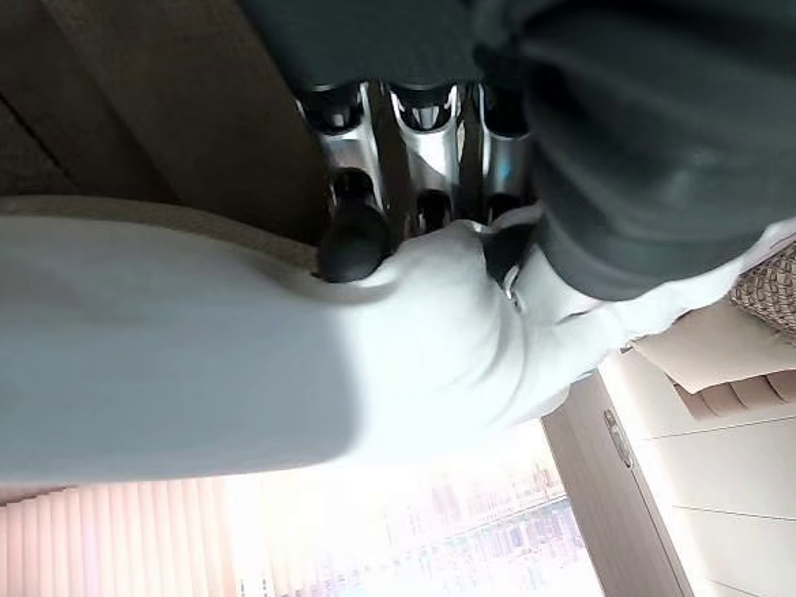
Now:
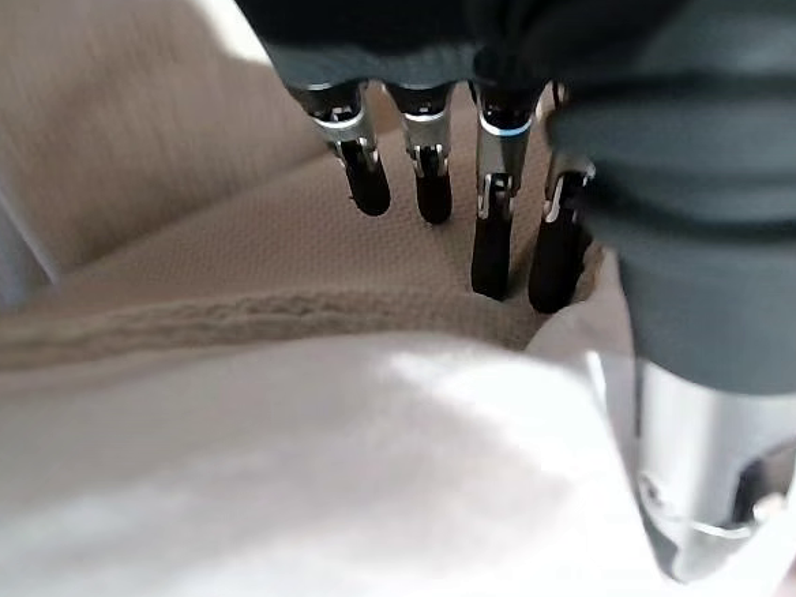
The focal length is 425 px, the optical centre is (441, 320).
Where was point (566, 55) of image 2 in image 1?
on the gripper
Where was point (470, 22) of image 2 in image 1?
on the gripper
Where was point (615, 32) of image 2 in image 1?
on the gripper
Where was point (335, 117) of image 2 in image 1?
on the gripper
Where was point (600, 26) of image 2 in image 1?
on the gripper
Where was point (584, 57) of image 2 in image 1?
on the gripper
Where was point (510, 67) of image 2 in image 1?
on the gripper
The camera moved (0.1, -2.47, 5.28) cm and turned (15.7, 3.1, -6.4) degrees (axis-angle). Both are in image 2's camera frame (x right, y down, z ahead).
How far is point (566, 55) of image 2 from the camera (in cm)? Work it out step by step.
Match in image 1: it moves with the camera, so can't triangulate
Depth by eye ≈ 7.3 cm
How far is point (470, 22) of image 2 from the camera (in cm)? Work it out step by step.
Match in image 1: it moves with the camera, so can't triangulate
Depth by eye ≈ 8.1 cm
